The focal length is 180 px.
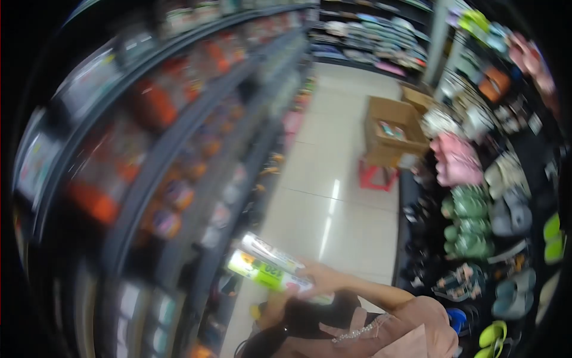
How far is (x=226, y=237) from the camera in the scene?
101.8 cm

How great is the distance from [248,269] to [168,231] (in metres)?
0.439

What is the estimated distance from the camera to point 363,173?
163.5 centimetres

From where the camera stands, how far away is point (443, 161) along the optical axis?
928 mm

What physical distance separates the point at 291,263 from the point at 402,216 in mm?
1286

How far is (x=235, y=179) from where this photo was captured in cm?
103.7

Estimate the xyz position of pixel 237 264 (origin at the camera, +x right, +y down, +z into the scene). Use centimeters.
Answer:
(-11.7, 16.5, 35.7)

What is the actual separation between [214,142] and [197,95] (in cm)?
24.6

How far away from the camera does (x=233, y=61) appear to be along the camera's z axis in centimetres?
66.0

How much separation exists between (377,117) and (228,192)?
124.9 cm

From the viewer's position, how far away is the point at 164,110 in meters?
0.454

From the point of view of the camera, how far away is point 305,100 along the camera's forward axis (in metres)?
1.974

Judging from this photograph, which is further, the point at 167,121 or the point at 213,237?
the point at 213,237

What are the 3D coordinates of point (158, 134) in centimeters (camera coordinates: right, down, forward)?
(-42.5, -16.9, 45.4)

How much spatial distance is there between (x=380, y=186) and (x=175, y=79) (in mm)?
1696

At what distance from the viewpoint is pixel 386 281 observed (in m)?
1.181

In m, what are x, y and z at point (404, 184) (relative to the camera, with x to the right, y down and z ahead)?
(1.058, -0.030, 1.502)

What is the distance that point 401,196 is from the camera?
1475mm

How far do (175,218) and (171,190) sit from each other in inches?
4.61
